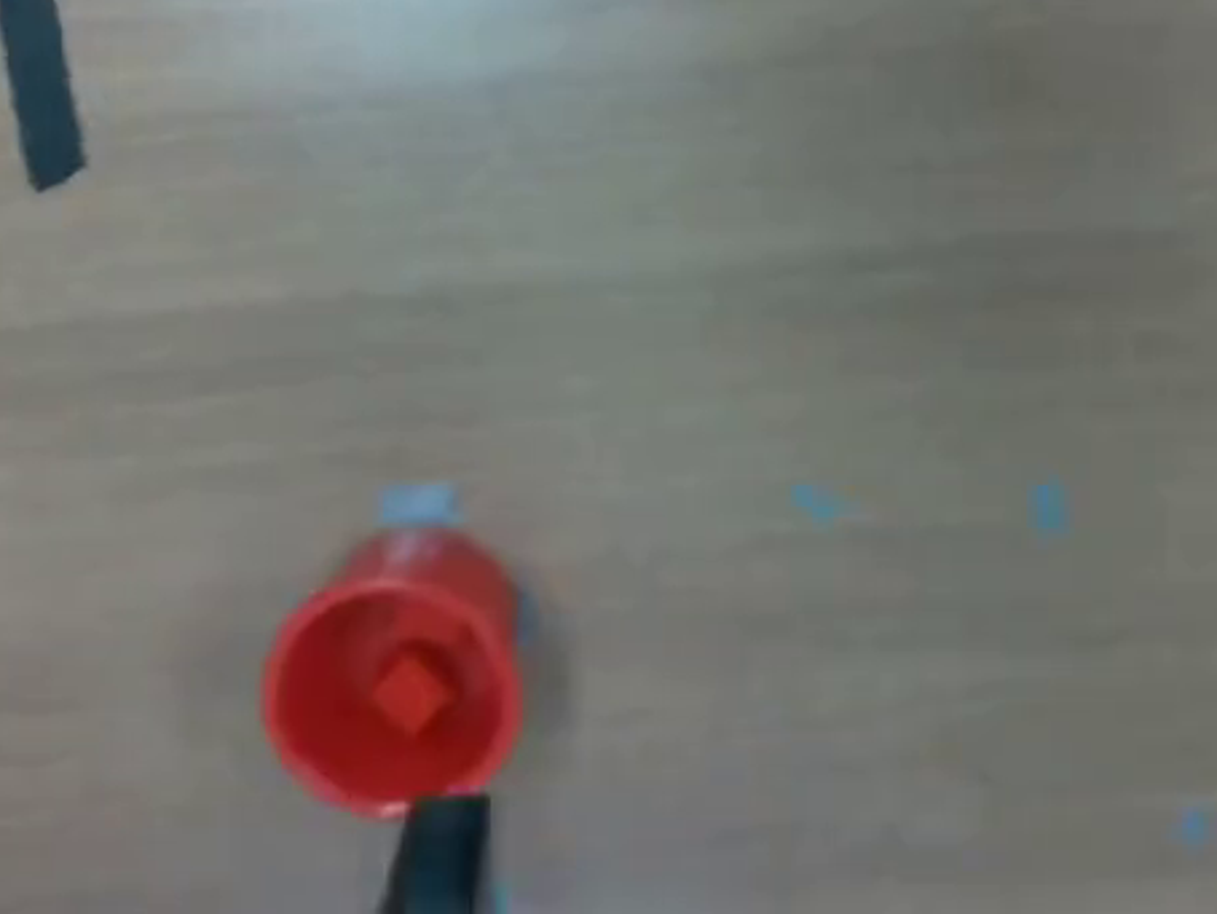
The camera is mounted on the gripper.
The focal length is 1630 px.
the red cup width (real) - 0.093 m
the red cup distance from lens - 0.648 m
